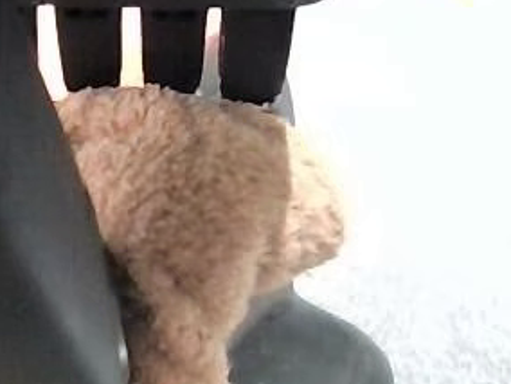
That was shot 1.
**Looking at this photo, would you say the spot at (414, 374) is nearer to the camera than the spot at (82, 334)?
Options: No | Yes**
No

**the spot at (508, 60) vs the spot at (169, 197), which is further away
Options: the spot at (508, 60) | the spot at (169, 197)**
the spot at (508, 60)

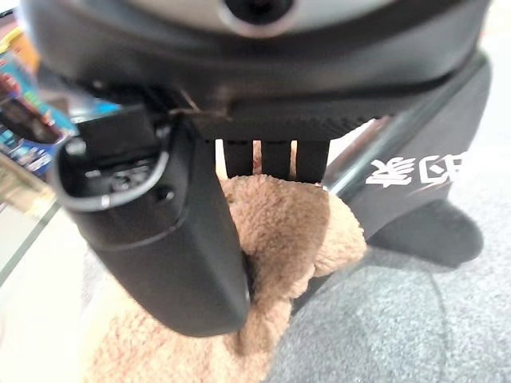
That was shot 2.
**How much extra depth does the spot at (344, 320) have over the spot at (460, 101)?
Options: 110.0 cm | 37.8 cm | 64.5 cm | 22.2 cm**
22.2 cm

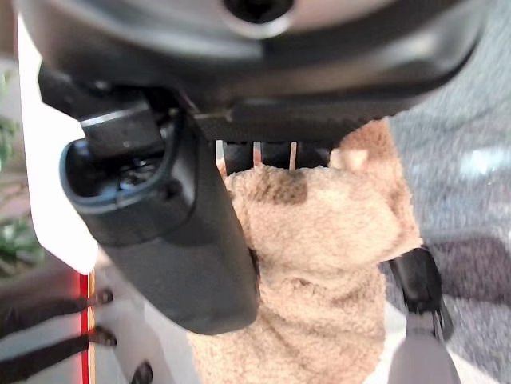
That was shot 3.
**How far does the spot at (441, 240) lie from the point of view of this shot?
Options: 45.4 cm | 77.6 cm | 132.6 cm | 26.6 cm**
45.4 cm

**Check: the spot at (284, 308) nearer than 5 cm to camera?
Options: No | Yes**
No

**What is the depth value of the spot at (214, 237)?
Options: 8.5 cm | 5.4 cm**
8.5 cm

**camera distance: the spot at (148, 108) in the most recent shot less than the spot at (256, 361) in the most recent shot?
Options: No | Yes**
Yes

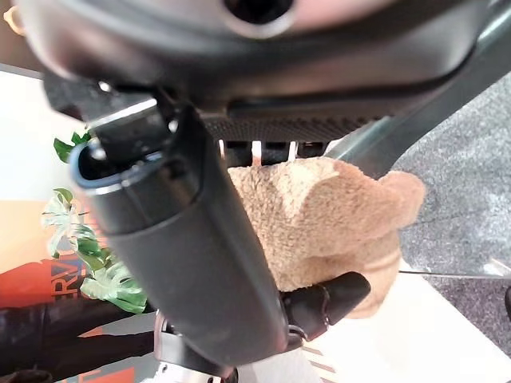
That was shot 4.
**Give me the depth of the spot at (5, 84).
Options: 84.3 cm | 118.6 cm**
84.3 cm

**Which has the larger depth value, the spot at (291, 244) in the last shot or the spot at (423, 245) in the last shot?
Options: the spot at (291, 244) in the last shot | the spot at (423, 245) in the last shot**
the spot at (423, 245) in the last shot

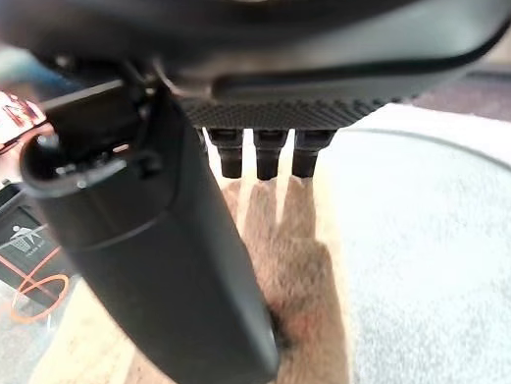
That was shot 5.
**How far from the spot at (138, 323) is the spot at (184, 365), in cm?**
2.7 cm.

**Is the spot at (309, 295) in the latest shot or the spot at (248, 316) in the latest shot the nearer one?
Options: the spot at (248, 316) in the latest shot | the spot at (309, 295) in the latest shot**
the spot at (248, 316) in the latest shot

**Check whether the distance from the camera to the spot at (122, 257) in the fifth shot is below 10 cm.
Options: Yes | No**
Yes

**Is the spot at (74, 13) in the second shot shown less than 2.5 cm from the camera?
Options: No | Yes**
No

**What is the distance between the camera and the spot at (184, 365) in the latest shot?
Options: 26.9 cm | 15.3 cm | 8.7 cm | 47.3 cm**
8.7 cm

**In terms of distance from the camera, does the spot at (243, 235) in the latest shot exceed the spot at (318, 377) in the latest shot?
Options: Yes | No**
Yes

